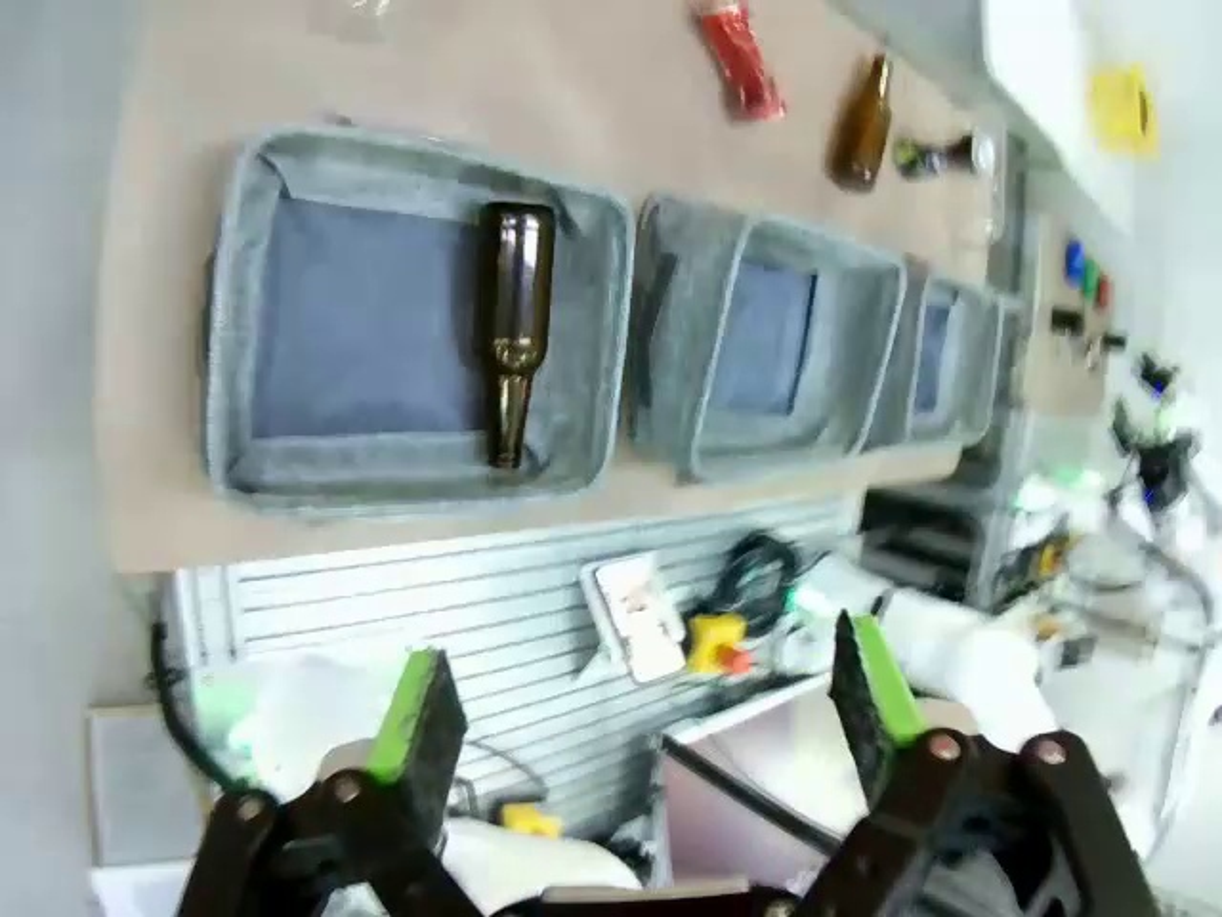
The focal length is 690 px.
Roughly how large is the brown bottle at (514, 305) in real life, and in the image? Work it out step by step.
True size ≈ 19.3 cm
Opposite edges: (507, 469), (519, 205)
Size in the image = √((519 - 507)² + (469 - 205)²) = 264 px
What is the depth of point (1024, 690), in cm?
81.2
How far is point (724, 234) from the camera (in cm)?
50.1
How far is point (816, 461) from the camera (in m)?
0.681
